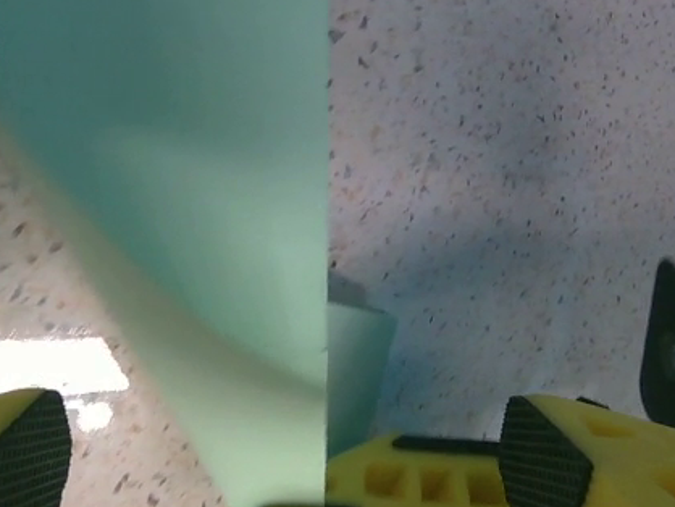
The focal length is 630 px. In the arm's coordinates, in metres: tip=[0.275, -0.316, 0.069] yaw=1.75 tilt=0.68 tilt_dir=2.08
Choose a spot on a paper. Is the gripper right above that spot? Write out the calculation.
Paper: at (141, 47)
Going straight down, the gripper lands at: (129, 294)
Offset right in the image ≈ 0.004 m
Offset up in the image ≈ 0.052 m
Image right, in the arm's axes = (cos(yaw), sin(yaw)) = (cos(1.75), sin(1.75)) = (-0.178, 0.984)
Image up, in the arm's axes = (-sin(yaw), cos(yaw)) = (-0.984, -0.178)
Move = offset right × image right + offset up × image up = 0.004 × (-0.178, 0.984) + 0.052 × (-0.984, -0.178) = (-0.052, -0.005) m
New position = tip + move = (0.275, -0.316) + (-0.052, -0.005) = (0.223, -0.321) m
Distance to move = √((-0.052)² + (-0.005)²) = 0.052 m
Lined up (within 0.02 m)? 0.052 ≥ 0.02, so no
